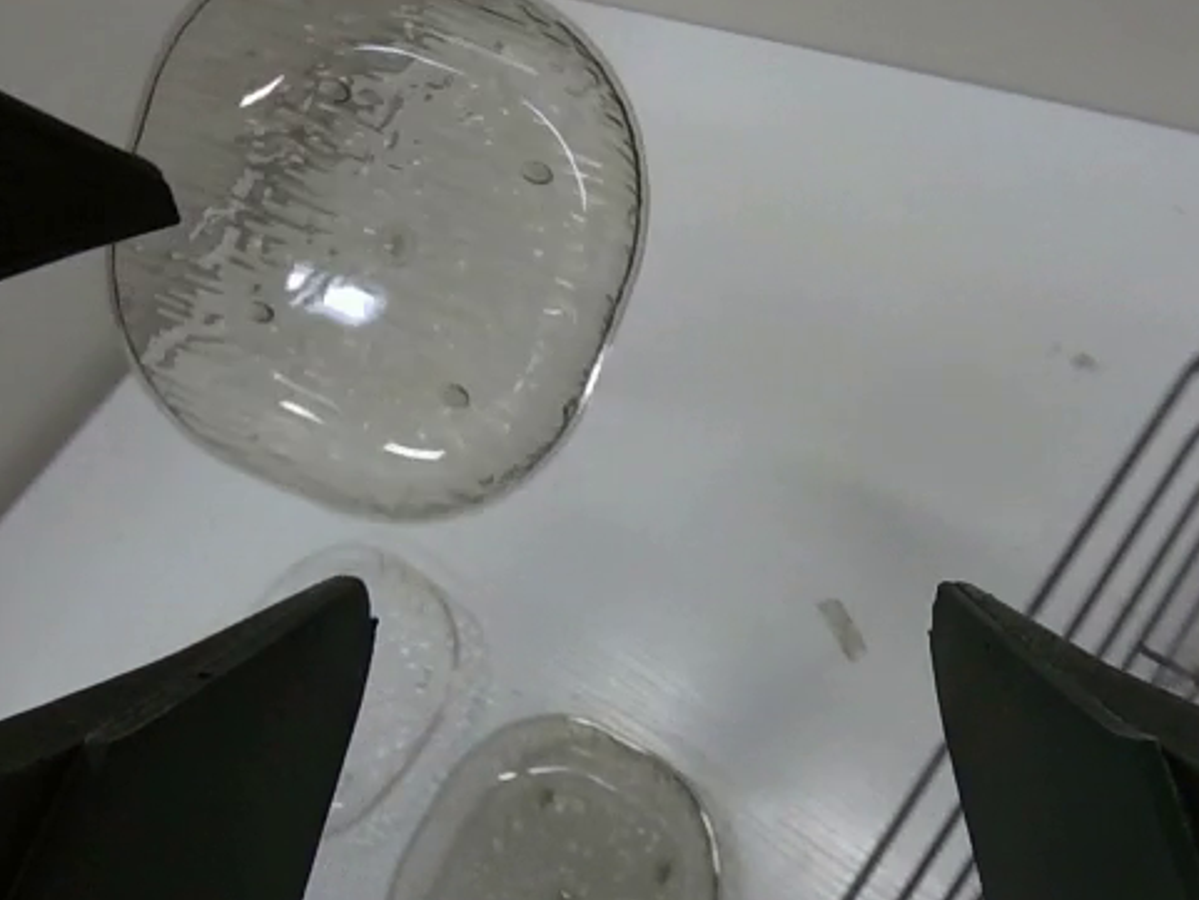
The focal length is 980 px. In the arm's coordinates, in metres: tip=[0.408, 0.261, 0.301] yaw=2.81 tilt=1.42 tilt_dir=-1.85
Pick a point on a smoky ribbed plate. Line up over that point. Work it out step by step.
Smoky ribbed plate: pixel (372, 315)
Spot straight below the gripper: (913, 881)
Gap right in the picture ≈ -0.092 m
Gap up in the picture ≈ 0.107 m
Picture right, in the arm's axes = (cos(yaw), sin(yaw)) = (cos(2.81), sin(2.81)) = (-0.946, 0.326)
Picture up, in the arm's axes = (-sin(yaw), cos(yaw)) = (-0.326, -0.946)
Move = gap right × picture right + gap up × picture up = -0.092 × (-0.946, 0.326) + 0.107 × (-0.326, -0.946) = (0.052, -0.131) m
Goal = tip + move = (0.408, 0.261) + (0.052, -0.131) = (0.460, 0.130) m
Distance to move = √(0.052² + (-0.131)²) = 0.141 m
Lined up before the move (within 0.02 m)? 0.141 ≥ 0.02, so no
